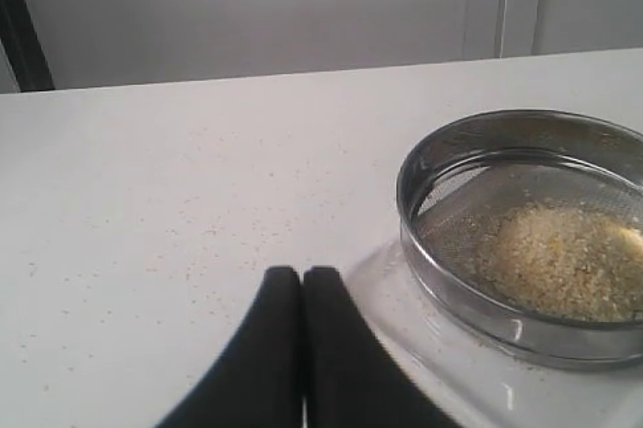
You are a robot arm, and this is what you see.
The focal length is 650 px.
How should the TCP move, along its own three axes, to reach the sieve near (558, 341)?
Right: 14.6 cm; down: 16.1 cm; forward: 20.2 cm
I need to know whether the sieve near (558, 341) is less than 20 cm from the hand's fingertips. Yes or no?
No
